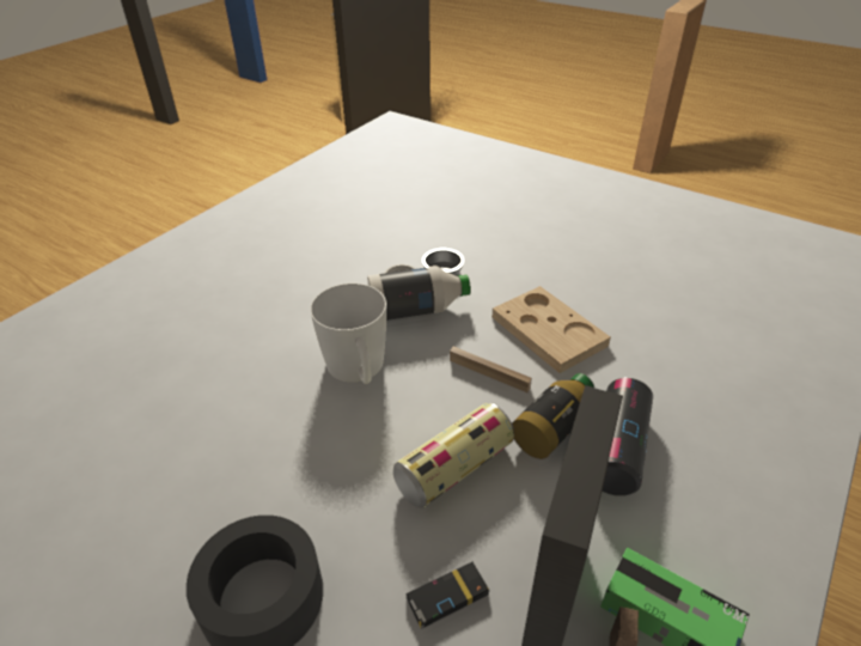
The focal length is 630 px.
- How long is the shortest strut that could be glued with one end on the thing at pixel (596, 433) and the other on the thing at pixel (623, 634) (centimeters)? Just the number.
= 3.8
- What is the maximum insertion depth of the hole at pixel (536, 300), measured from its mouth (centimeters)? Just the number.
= 1.0
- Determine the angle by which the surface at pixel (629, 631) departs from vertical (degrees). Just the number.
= 90
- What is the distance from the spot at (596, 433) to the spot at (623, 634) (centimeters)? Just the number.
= 17.9
